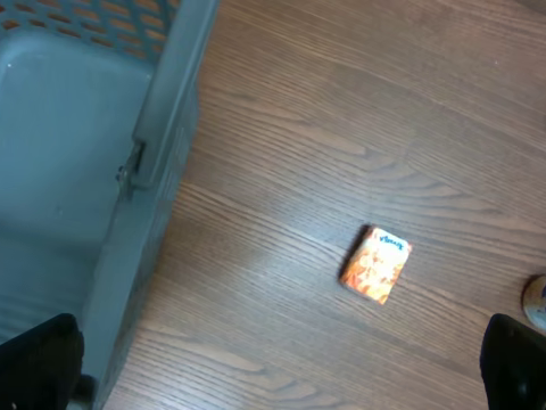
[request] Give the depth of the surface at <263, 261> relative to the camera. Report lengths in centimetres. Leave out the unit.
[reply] 43.1
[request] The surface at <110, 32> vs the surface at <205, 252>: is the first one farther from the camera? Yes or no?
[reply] No.
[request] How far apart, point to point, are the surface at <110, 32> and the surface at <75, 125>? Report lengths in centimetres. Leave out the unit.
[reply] 11.2
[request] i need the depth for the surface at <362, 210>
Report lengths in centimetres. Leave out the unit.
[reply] 44.4
